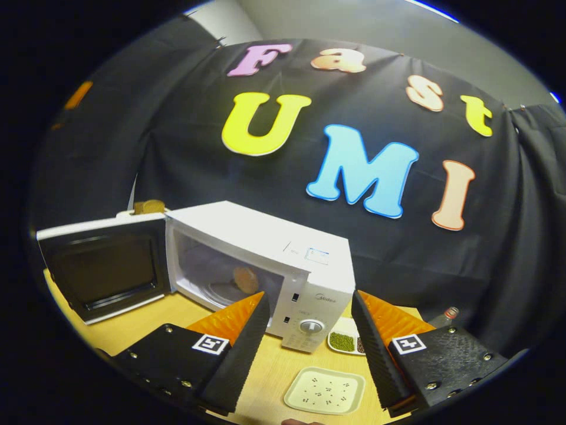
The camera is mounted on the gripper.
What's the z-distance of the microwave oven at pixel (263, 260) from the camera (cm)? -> About 31.5 cm.
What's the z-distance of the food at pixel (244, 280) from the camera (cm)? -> About 47.0 cm.
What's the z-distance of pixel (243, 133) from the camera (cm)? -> About 61.1 cm.
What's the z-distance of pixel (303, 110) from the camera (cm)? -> About 58.1 cm.
